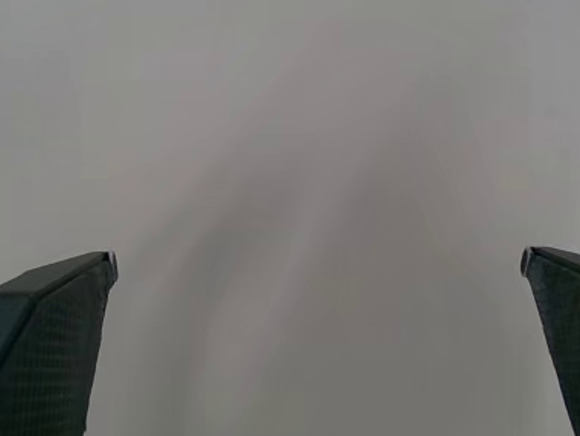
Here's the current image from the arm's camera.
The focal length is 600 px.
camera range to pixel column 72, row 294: 3.3 in
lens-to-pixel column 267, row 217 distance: 7.7 in
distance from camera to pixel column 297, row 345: 6.5 in
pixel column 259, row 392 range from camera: 6.1 in
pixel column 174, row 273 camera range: 6.9 in
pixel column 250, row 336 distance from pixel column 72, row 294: 3.4 in
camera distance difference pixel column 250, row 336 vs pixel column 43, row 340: 3.7 in
